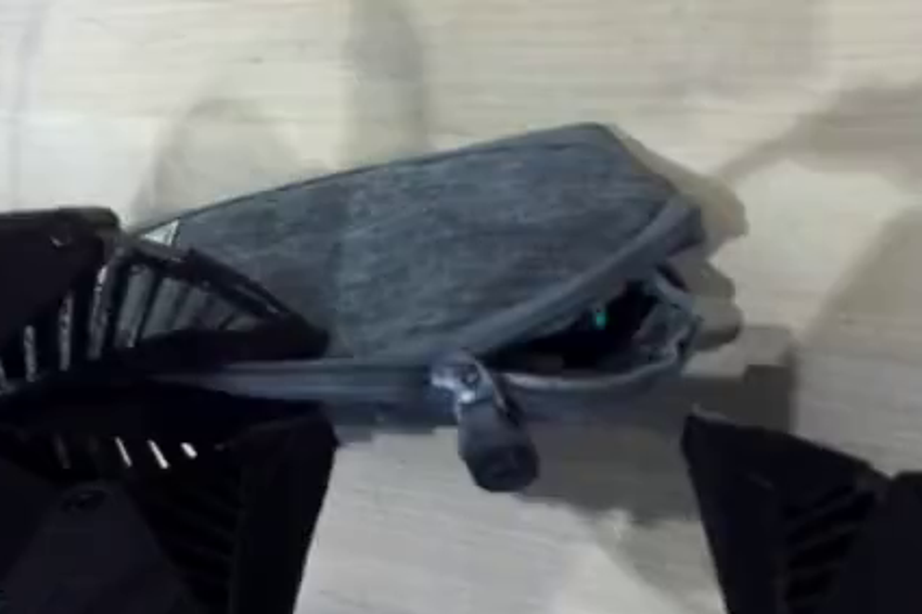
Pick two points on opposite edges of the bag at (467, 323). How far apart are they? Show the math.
True size ~ 13.5 cm
Edges: (188, 381), (679, 279)
Apparent size = sqrt((679 - 188)**2 + (381 - 279)**2) = 501 px
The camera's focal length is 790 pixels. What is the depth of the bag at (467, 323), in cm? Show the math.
Distance = focal length * true size / apparent size = 790 * 13.5 / 501 = 21.3 cm
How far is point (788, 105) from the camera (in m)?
0.23
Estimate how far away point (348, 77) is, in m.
0.28
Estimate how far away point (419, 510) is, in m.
0.30
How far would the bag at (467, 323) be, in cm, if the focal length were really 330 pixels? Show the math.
Distance = focal length * true size / apparent size = 330 * 13.5 / 501 = 8.9 cm
